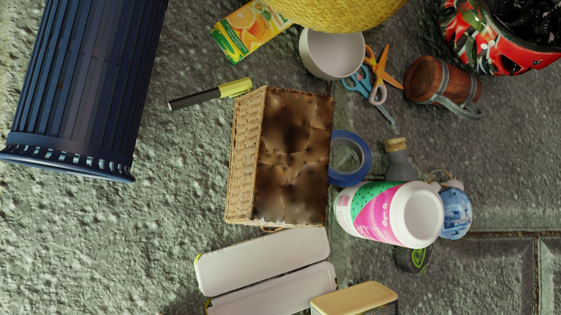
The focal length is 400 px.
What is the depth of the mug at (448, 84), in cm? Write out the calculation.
Opposite edges: (405, 74), (479, 97)
Actual size across the line of sight ≈ 13.3 cm
Size in pixels = √((479 - 405)² + (97 - 74)²) = 77 px
Distance from the camera = focal length · actual size / size in pixels = 400 · 13.3 / 77 = 69.1 cm
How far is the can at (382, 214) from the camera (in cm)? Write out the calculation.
Opposite edges: (334, 213), (444, 213)
Actual size across the line of sight ≈ 16.1 cm
Size in pixels = 444 - 334 = 110 px
Distance from the camera = focal length · actual size / size in pixels = 400 · 16.1 / 110 = 58.5 cm
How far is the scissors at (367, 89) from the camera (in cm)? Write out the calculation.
Opposite edges: (354, 72), (393, 124)
Actual size across the line of sight ≈ 11.1 cm
Size in pixels = √((393 - 354)² + (124 - 72)²) = 65 px
Distance from the camera = focal length · actual size / size in pixels = 400 · 11.1 / 65 = 68.3 cm
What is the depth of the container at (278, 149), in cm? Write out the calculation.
Opposite edges: (271, 86), (271, 232)
Actual size across the line of sight ≈ 20.3 cm
Size in pixels = 232 - 86 = 146 px
Distance from the camera = focal length · actual size / size in pixels = 400 · 20.3 / 146 = 55.6 cm
